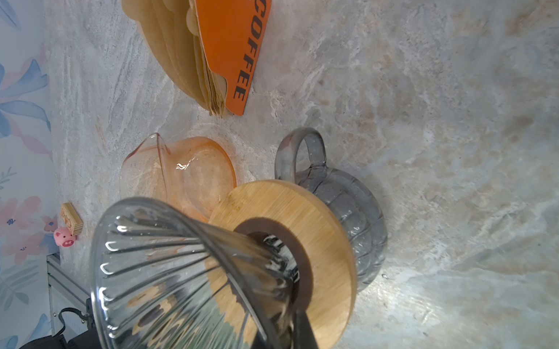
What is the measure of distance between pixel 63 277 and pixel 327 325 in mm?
703

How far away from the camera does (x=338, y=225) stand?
0.119 m

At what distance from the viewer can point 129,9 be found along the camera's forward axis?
0.605 ft

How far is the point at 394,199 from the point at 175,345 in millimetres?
182

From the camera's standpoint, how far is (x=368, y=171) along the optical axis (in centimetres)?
21.3

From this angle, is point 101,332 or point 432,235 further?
point 432,235

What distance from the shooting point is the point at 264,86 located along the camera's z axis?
0.259 meters

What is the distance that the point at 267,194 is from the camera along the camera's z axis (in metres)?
0.136

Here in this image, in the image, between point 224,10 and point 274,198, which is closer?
point 274,198

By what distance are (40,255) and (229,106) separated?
2.243 ft

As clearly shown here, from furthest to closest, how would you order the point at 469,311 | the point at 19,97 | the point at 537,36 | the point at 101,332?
1. the point at 19,97
2. the point at 469,311
3. the point at 537,36
4. the point at 101,332

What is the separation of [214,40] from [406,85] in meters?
0.151

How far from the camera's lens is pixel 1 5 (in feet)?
1.646

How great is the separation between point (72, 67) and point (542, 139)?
641mm

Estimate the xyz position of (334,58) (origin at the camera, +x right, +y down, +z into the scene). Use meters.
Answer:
(0.049, -0.096, 0.221)

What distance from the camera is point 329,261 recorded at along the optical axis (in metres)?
0.120

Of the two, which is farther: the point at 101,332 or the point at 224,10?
the point at 224,10

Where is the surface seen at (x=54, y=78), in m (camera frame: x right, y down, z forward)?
(-0.443, -0.177, 0.497)

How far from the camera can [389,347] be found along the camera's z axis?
213 mm

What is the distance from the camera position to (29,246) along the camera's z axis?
574 mm

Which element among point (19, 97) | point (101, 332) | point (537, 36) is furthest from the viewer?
point (19, 97)

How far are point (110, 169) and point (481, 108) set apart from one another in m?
0.497

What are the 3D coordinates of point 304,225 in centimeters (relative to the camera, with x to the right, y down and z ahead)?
(1.3, 2.5, 12.5)
